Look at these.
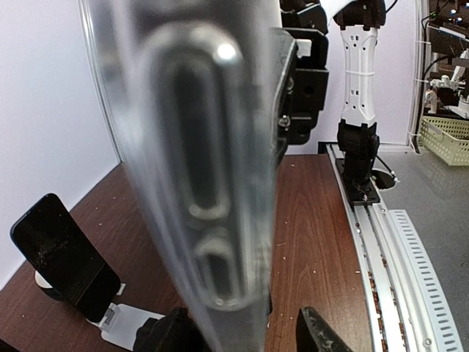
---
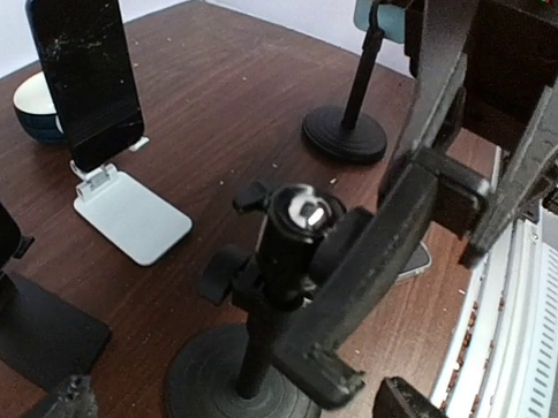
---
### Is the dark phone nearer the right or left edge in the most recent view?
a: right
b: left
b: left

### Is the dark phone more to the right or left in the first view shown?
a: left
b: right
a: left

